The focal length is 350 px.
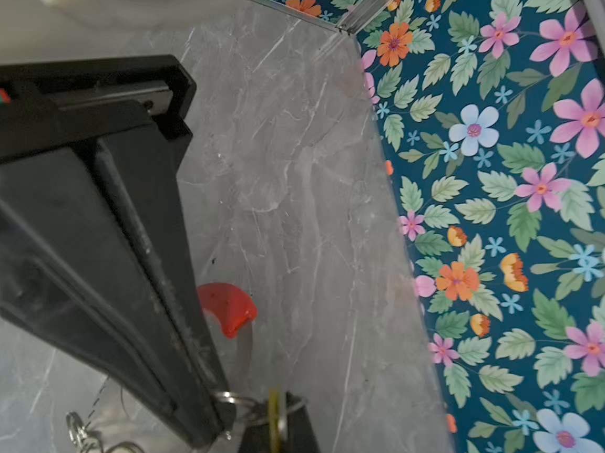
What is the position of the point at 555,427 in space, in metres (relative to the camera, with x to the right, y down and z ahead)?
(0.402, 0.304, 0.612)

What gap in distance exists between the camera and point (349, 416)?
0.564 meters

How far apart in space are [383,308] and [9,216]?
2.150ft

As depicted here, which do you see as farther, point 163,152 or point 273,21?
point 273,21

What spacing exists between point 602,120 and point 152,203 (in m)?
0.669

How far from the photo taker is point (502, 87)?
2.101ft

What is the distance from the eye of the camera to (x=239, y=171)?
1.774ft

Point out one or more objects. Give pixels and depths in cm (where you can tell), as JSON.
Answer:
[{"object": "hoop", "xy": [233, 398]}, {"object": "red sleeve", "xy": [227, 314]}, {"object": "yellow key tag", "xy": [273, 415], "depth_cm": 8.5}]

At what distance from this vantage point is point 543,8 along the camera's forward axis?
591 mm

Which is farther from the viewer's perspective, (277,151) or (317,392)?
(277,151)

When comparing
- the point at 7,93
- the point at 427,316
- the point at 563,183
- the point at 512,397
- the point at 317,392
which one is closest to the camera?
the point at 7,93

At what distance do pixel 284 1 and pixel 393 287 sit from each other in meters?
0.620

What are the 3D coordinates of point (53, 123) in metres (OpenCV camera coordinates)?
(-0.060, -0.023, 0.080)

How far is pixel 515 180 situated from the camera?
635mm

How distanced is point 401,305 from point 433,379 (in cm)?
14.8

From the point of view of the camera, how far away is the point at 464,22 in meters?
0.684

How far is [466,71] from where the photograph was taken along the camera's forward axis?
68.4cm

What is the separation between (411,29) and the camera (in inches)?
30.10
